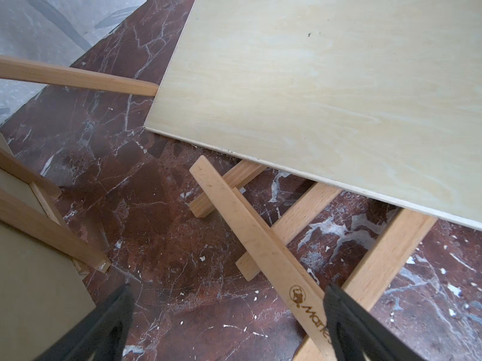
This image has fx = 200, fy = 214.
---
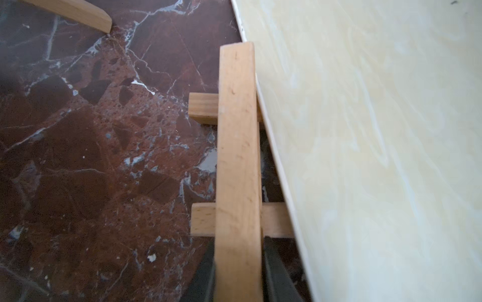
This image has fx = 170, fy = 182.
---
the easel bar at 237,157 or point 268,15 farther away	point 268,15
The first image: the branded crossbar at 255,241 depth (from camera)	16 centimetres
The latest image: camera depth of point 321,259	10 centimetres
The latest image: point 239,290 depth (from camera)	7 centimetres
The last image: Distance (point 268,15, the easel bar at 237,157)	13 centimetres
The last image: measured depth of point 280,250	11 centimetres
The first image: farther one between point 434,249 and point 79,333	point 434,249
